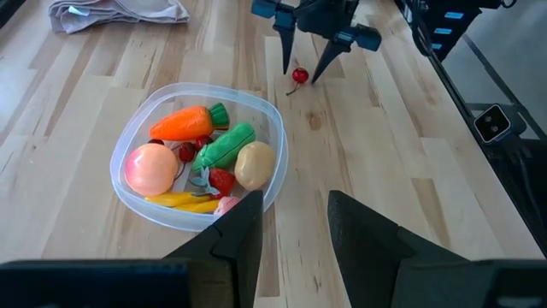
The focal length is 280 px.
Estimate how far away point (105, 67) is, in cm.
40.9
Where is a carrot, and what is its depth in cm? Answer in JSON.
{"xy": [192, 123], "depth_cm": 31.8}
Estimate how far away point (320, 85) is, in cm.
45.1
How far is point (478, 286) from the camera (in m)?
0.039
